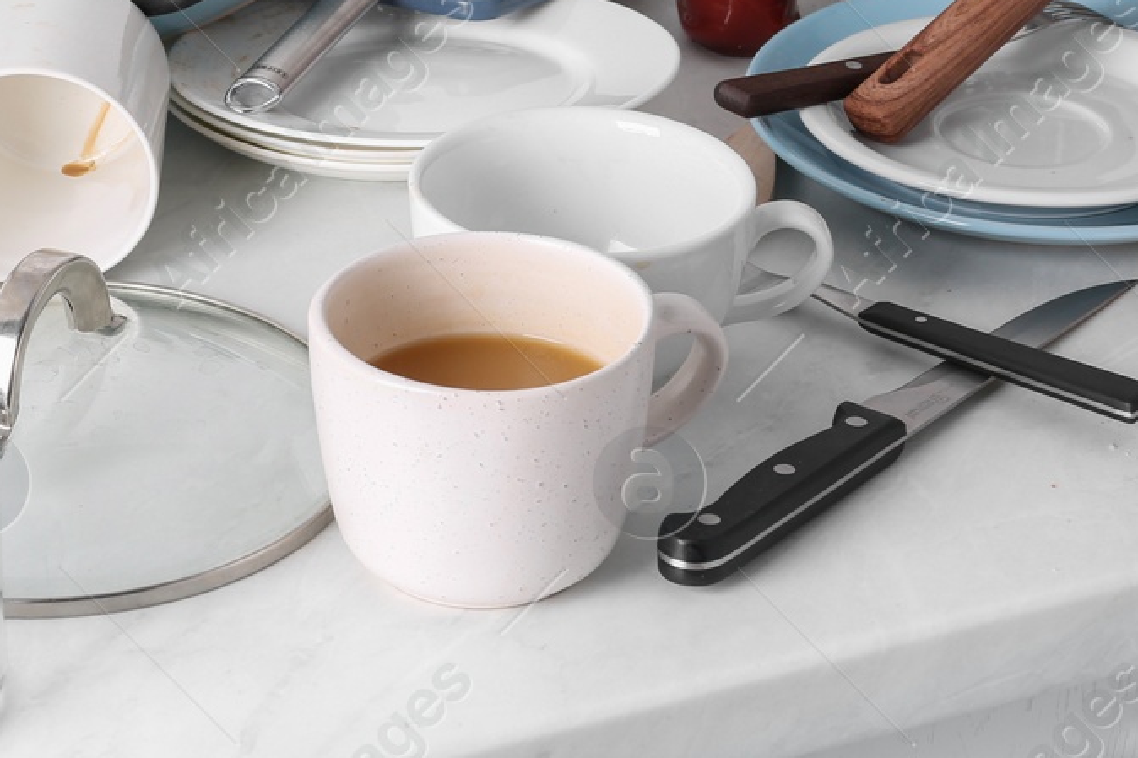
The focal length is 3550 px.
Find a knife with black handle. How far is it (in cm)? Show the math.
Location: (848, 451)
Opposite edges: (664, 569), (1135, 277)
Size in the image = √((1135 − 664)² + (569 − 277)²) = 554 px
Physical size ≈ 17.0 cm
Distance = focal length × physical size ÷ size in the image = 3550 × 17.0 ÷ 554 = 108.9 cm
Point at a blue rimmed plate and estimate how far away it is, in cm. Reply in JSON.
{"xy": [1035, 223], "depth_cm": 120.5}
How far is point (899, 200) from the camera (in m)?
1.216
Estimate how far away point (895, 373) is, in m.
1.158
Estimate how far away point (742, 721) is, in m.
1.049
